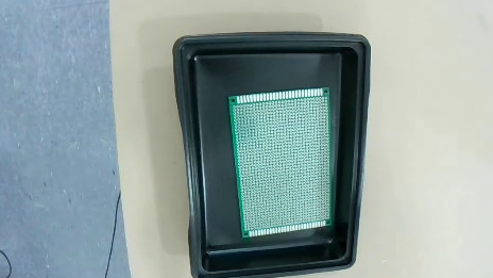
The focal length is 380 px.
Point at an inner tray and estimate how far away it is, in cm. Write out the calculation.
Location: (218, 66)
Opposite edges: (186, 160), (362, 146)
Apparent size = √((362 − 186)² + (160 − 146)²) = 177 px
Real size ≈ 13.1 cm
Depth = focal length × real size / apparent size = 380 × 13.1 / 177 = 28.1 cm
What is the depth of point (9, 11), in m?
0.976
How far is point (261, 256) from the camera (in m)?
0.320
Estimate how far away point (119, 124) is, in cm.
28.6
